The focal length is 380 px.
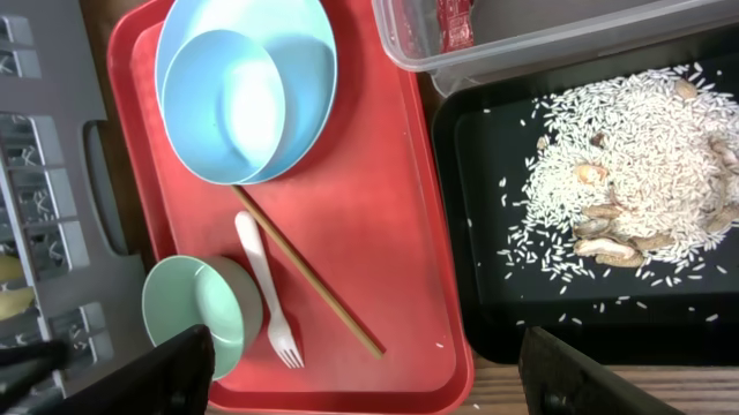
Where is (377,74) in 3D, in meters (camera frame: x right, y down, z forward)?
(0.009, -0.105, 0.296)

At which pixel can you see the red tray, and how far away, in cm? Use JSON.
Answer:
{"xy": [403, 173], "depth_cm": 29.9}

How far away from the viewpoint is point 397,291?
31.5 centimetres

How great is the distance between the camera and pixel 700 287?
24.1 centimetres

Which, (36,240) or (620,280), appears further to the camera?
(36,240)

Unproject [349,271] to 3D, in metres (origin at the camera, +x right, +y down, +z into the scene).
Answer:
(-0.015, 0.057, 0.328)

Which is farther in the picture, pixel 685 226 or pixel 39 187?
pixel 39 187

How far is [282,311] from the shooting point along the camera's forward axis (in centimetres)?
35.5

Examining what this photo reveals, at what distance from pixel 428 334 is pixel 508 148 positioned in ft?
0.533

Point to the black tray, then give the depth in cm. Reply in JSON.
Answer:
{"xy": [463, 231], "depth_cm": 28.2}

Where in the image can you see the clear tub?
[554, 28]

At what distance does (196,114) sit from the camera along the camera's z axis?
0.331m

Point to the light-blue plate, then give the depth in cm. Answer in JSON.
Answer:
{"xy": [303, 46], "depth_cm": 30.5}

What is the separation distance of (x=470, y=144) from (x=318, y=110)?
0.123 m

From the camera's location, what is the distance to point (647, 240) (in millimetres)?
243

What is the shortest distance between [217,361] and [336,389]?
12.0 cm

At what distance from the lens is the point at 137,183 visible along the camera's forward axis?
0.384 meters

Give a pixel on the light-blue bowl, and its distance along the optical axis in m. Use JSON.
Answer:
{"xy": [225, 93], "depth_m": 0.342}

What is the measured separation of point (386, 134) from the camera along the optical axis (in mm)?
300

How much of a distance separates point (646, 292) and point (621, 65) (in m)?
0.151

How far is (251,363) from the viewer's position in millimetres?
381

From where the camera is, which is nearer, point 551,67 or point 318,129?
point 551,67
